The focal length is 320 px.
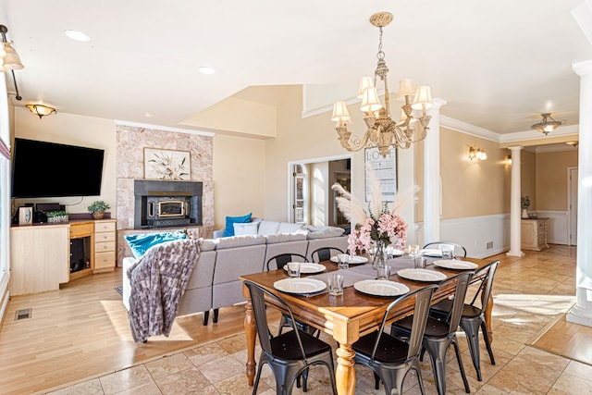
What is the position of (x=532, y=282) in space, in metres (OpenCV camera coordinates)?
(3.63, 1.31, 4.92)

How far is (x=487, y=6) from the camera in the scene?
2.27 m

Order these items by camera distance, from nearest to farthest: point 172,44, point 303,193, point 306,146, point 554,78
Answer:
point 172,44 < point 554,78 < point 306,146 < point 303,193

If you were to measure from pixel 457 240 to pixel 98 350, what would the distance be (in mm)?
5566

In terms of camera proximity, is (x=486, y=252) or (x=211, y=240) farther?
(x=486, y=252)

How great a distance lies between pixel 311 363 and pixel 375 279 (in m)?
0.74

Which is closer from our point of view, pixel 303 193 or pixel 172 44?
pixel 172 44

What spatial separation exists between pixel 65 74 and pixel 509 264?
25.3ft

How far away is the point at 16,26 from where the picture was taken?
8.51 ft

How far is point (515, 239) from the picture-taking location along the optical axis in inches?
275

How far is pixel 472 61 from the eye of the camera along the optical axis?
324 centimetres

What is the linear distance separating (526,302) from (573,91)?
280cm

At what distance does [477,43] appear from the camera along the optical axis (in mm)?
2838

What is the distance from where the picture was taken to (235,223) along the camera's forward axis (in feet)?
21.2

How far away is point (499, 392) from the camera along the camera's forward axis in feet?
7.23

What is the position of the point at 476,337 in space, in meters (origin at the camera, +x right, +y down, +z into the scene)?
(1.35, 1.04, 2.39)

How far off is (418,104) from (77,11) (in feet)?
8.80

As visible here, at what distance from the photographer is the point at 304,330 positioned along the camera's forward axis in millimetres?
2441

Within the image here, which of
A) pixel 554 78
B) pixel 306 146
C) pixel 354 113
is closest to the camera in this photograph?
pixel 554 78

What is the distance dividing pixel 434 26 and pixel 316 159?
4355 mm

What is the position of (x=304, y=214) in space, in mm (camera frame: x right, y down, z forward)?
(233, 441, 8492)

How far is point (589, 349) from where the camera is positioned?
9.27 ft
